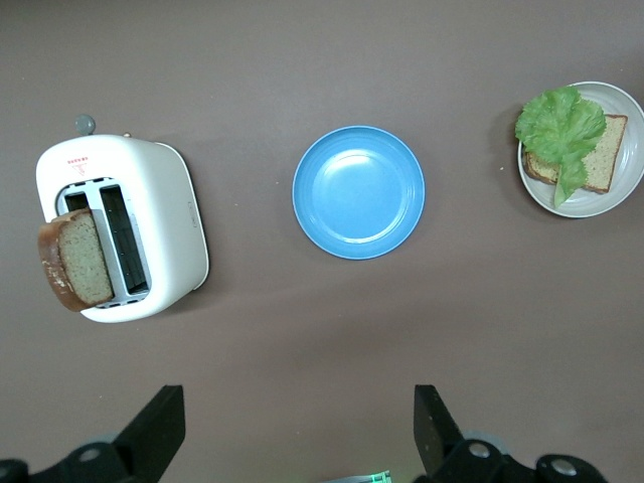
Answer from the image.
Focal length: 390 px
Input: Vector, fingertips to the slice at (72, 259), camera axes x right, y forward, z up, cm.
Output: (-25.5, 24.3, 4.8)
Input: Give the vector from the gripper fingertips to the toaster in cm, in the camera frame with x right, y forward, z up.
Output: (-21.0, 28.2, 13.6)
